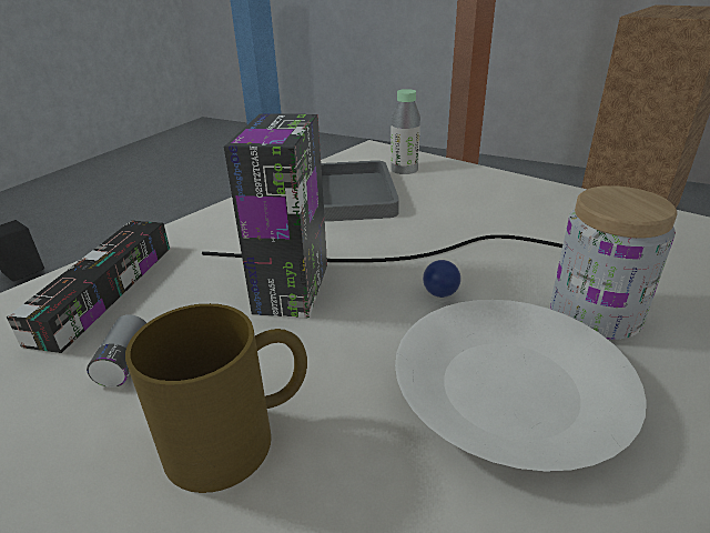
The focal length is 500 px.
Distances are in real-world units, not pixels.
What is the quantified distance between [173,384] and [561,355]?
32.6cm

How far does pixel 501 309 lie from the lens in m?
0.484

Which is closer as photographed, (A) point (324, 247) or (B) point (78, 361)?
(B) point (78, 361)

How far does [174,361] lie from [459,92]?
71.07 inches

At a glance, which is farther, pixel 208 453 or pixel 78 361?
pixel 78 361

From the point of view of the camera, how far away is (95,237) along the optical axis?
2382 mm

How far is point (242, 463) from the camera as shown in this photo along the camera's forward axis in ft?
1.141

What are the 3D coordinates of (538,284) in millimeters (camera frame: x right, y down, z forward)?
(202, 20, 554)

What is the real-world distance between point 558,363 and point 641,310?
92mm

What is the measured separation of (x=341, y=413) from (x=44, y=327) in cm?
28.5

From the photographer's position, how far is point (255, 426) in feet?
1.140

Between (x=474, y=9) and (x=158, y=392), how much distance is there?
6.035 ft

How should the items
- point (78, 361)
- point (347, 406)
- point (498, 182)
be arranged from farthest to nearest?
point (498, 182), point (78, 361), point (347, 406)

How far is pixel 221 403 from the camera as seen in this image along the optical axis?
1.026 feet

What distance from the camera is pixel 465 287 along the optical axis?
0.554 metres

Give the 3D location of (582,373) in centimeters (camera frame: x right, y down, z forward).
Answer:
(19.3, 9.0, 42.6)

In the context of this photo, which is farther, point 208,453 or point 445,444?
point 445,444

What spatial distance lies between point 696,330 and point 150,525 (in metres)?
0.497

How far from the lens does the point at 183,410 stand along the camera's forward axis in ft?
1.002

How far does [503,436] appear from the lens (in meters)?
0.377

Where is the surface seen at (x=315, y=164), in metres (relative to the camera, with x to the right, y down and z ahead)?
(-0.040, -0.102, 0.507)

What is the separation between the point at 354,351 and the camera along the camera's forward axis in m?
0.469

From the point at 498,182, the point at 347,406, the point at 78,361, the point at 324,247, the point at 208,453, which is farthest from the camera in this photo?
the point at 498,182
